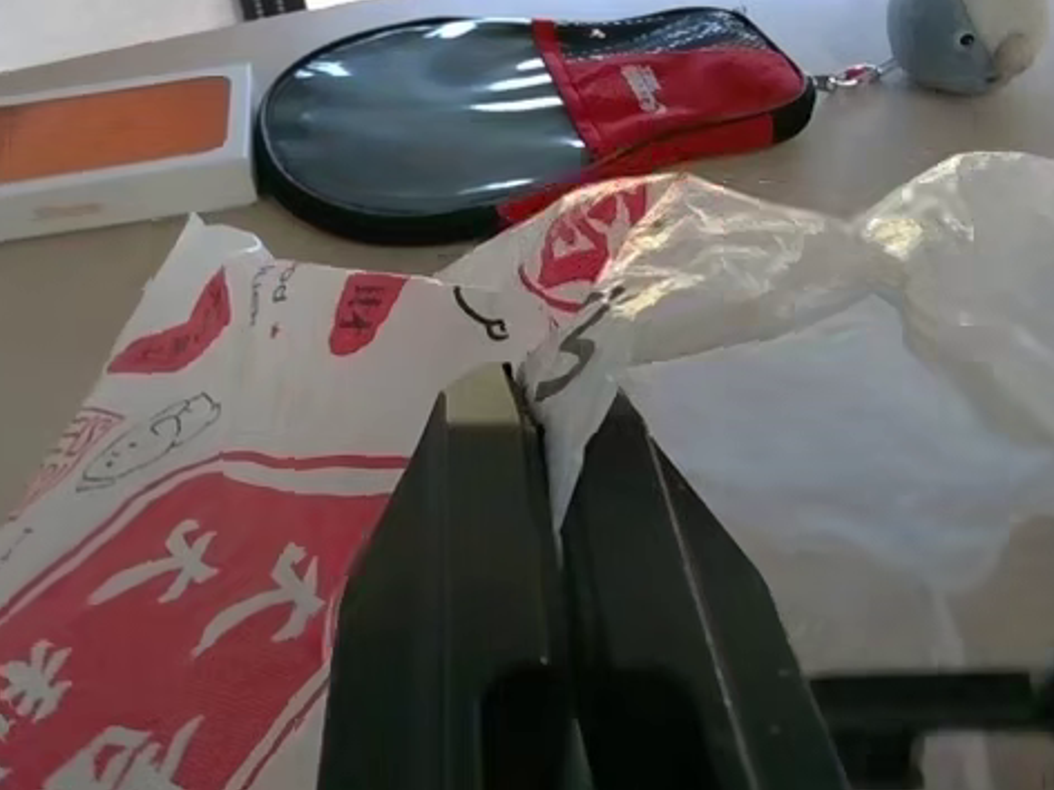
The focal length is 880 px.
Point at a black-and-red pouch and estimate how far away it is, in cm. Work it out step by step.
Pixel: (505, 114)
Opposite edges: (260, 154), (811, 81)
Apparent size = √((811 - 260)² + (154 - 81)²) = 556 px
Real size ≈ 26.6 cm
Distance = focal length · real size / apparent size = 880 · 26.6 / 556 = 42.1 cm
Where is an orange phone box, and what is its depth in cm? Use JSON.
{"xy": [70, 159], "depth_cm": 42.6}
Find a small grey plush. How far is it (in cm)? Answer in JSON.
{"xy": [965, 12], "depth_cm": 39.3}
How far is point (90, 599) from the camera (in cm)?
13.5
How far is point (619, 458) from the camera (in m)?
0.073
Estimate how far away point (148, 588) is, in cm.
13.3
